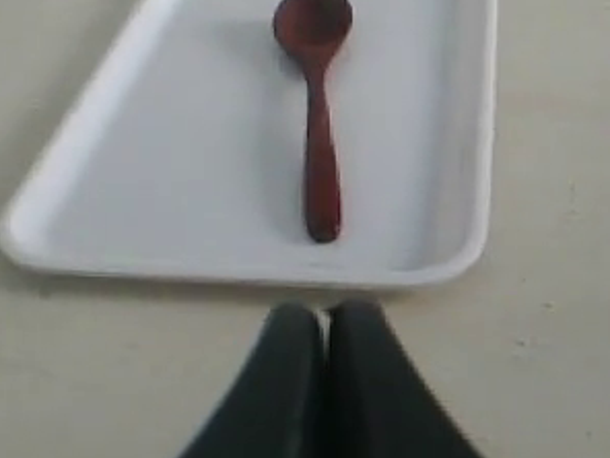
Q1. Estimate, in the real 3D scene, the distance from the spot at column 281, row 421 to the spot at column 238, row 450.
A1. 6 mm.

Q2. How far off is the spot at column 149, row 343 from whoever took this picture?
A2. 375 mm.

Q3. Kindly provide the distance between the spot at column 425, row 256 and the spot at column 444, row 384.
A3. 63 mm.

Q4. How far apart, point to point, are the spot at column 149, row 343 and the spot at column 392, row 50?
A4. 215 mm.

